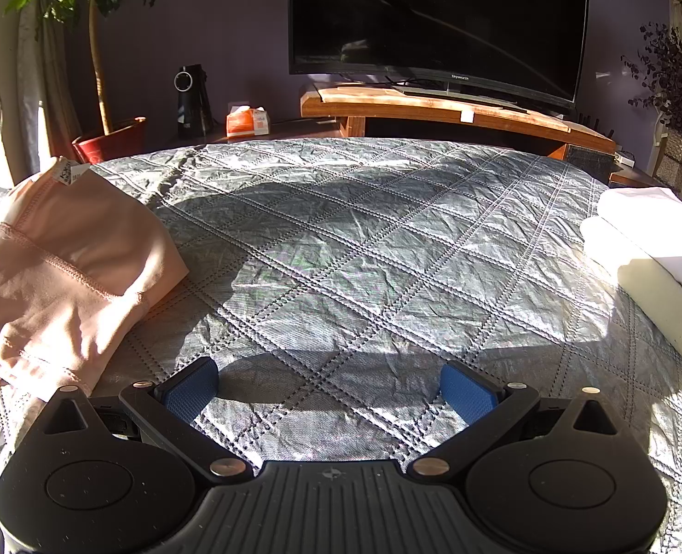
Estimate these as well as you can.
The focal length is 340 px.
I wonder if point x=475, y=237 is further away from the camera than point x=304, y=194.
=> No
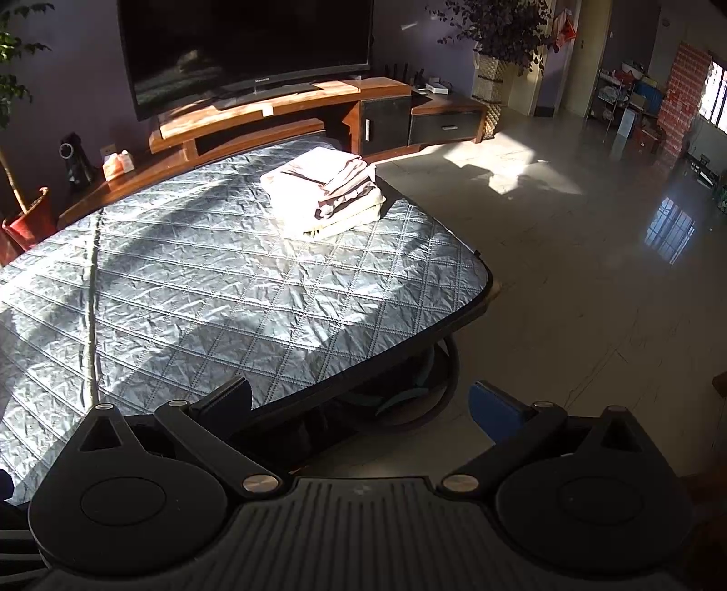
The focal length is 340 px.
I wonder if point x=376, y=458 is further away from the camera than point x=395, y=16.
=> No
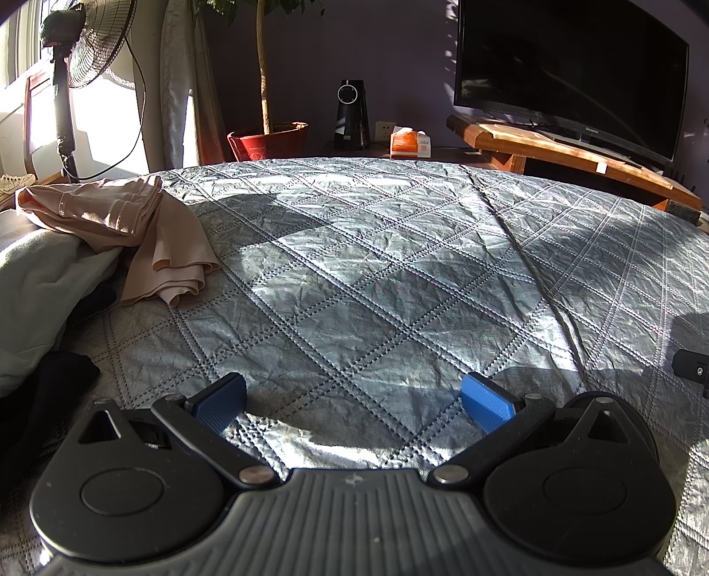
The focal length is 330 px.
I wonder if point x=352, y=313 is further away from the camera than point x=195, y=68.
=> No
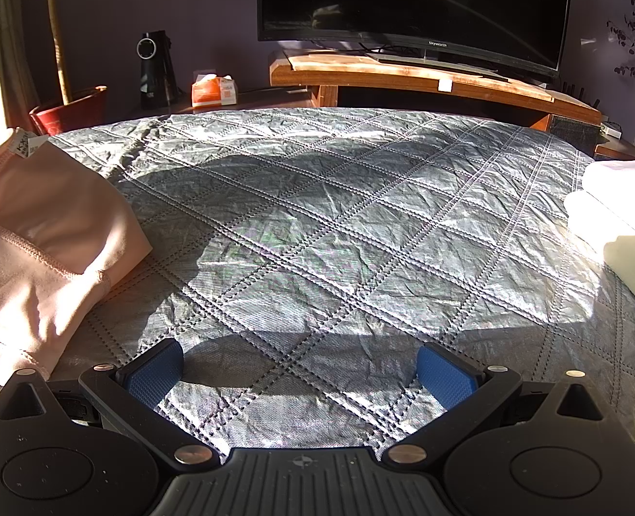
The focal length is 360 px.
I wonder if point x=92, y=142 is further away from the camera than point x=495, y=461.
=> Yes
